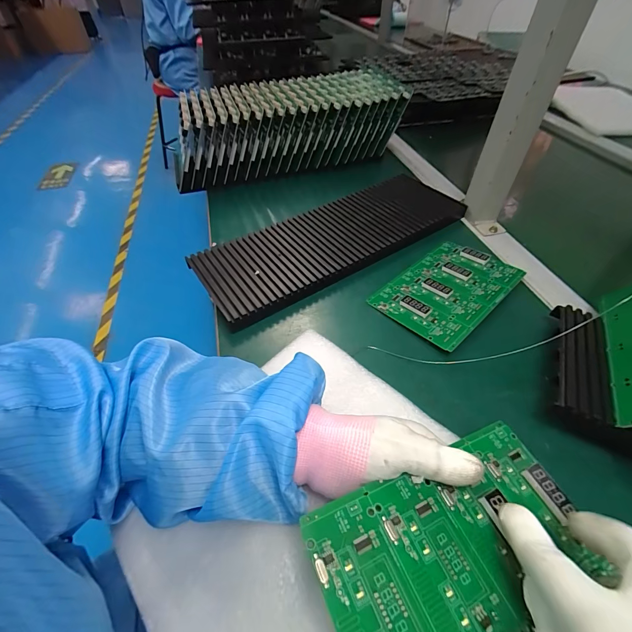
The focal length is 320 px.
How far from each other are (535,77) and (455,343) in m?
0.313

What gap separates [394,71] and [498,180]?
70.3 centimetres

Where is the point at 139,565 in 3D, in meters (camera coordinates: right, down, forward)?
(-0.129, 0.183, 0.237)

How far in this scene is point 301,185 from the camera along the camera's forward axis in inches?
24.66

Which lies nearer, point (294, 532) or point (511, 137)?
point (294, 532)

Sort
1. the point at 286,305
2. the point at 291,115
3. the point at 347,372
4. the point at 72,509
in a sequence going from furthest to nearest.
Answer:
the point at 291,115 → the point at 286,305 → the point at 347,372 → the point at 72,509

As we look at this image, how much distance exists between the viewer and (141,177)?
84.47 inches

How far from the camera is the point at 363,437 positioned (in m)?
0.212

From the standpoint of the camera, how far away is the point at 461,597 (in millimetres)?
174

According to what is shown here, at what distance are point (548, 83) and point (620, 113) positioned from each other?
78.9cm

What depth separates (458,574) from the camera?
181 mm

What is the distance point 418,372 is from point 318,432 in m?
0.155

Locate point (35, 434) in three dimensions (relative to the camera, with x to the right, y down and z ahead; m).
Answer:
(-0.169, 0.071, 0.195)

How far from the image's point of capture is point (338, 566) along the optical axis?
172 mm

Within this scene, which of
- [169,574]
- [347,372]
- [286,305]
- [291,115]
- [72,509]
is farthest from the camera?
[291,115]

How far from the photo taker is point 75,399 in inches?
9.30

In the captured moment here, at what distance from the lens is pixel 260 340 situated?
381mm

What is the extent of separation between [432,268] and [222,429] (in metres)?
0.345

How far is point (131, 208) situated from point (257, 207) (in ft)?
5.756

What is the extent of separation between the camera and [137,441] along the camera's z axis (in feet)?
0.782

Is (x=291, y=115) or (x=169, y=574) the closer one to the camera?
(x=169, y=574)

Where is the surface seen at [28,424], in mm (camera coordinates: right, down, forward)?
(-171, 65, 193)

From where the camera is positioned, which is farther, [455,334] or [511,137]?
[511,137]
